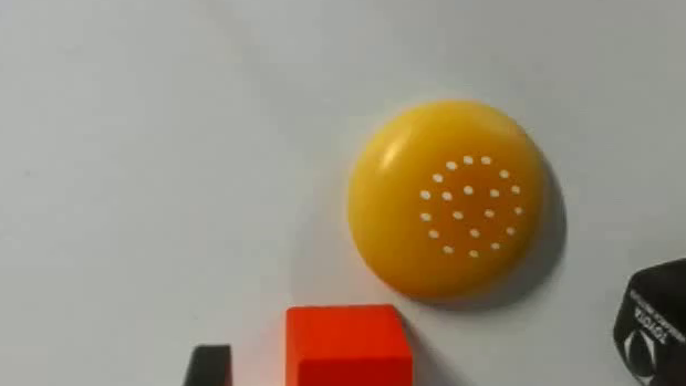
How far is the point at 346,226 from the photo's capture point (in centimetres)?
29.2

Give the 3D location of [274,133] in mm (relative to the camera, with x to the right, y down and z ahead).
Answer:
(-24, -20, 283)

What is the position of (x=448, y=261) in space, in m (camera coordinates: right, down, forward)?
(0.036, 0.024, 0.282)

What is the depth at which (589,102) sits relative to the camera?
299 millimetres

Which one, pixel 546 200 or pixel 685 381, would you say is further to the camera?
pixel 546 200

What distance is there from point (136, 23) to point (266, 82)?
0.046 meters

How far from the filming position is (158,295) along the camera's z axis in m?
0.285

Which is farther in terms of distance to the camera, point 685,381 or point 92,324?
point 92,324

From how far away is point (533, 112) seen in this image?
11.67 inches

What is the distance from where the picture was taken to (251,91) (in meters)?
0.279

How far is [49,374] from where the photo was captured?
28.3 cm

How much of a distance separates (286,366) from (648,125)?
15.8cm

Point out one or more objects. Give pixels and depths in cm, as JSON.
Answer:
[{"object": "plain red block", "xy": [350, 364], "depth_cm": 26.6}]

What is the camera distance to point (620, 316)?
31.2 centimetres

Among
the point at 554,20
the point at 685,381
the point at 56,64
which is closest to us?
the point at 685,381

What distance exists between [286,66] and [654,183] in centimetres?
14.3

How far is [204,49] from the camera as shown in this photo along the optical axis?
0.274m

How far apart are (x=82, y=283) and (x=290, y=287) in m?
0.074
